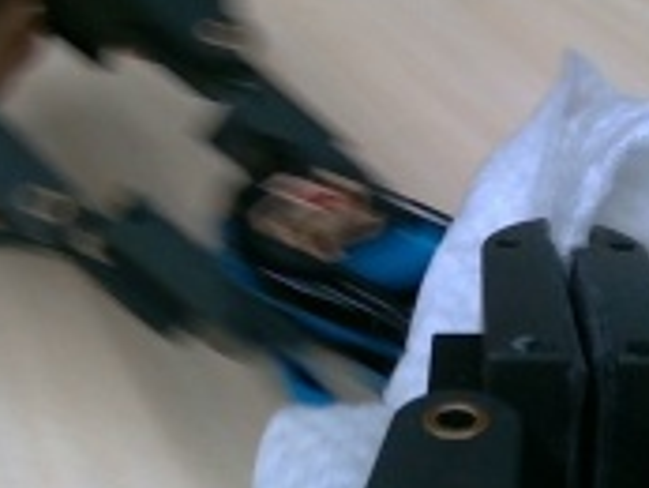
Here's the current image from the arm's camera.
<question>Depth to the car at x=339, y=272, please.</question>
<answer>6 inches.</answer>
<question>Work out how far the spot at x=76, y=215 is from the camera's viewpoint.
1) 14 inches
2) 5 inches
3) 9 inches
4) 22 inches</question>
<answer>2) 5 inches</answer>
<question>What distance separates the spot at x=76, y=215 from the spot at x=76, y=396?
1) 6 inches
2) 4 inches
3) 3 inches</question>
<answer>3) 3 inches</answer>
<question>Is the spot at x=76, y=396 less than 10 inches from the camera?
1) No
2) Yes</question>
<answer>2) Yes</answer>
<question>Tell me how far into the scene the spot at x=219, y=433 sits, measured from the camera.
1) 7 inches
2) 15 inches</question>
<answer>1) 7 inches</answer>
<question>Out of the spot at x=91, y=287 and the spot at x=512, y=189, which one is the farther away?
1) the spot at x=512, y=189
2) the spot at x=91, y=287</question>
<answer>2) the spot at x=91, y=287</answer>
<question>Find which of the spot at x=564, y=309 and the spot at x=54, y=411 lies farther from the camera.
1) the spot at x=564, y=309
2) the spot at x=54, y=411</question>
<answer>2) the spot at x=54, y=411</answer>
